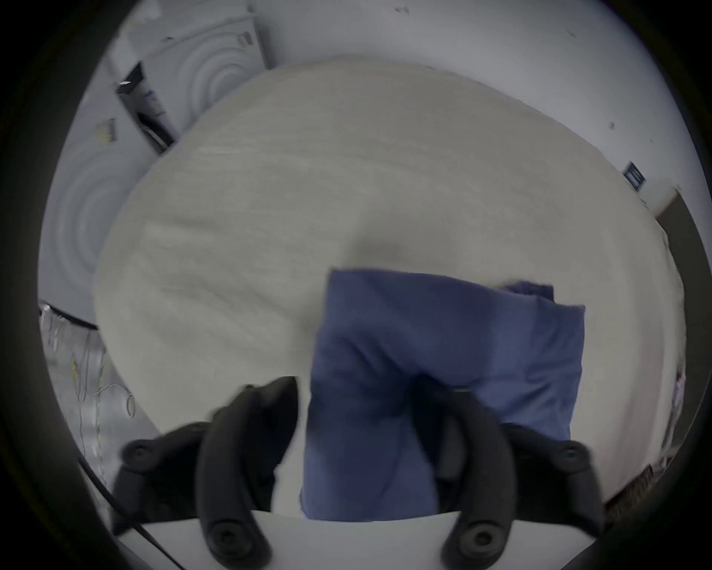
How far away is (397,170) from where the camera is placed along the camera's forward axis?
0.22m

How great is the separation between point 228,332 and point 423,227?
211 millimetres

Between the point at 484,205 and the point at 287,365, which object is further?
the point at 484,205

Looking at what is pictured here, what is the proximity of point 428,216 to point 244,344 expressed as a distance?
0.21 metres

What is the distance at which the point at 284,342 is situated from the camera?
0.16 metres

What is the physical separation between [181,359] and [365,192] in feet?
0.87

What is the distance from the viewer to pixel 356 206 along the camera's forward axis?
0.671ft

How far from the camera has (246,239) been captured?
0.20m

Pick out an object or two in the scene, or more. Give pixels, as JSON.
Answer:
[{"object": "shirt", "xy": [444, 348]}]

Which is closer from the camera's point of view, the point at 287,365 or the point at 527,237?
the point at 287,365

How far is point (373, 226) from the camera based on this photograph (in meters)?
0.20

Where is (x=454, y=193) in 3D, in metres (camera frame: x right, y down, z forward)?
(0.110, -0.104, 0.206)

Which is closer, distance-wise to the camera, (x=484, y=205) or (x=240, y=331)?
(x=240, y=331)

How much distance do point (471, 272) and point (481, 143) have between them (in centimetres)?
23.9

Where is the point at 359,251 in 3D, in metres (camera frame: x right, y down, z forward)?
(0.002, -0.031, 0.188)

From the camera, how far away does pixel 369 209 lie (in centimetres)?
20.2

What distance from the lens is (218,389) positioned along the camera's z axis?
151 millimetres

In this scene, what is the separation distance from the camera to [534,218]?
19.3 centimetres
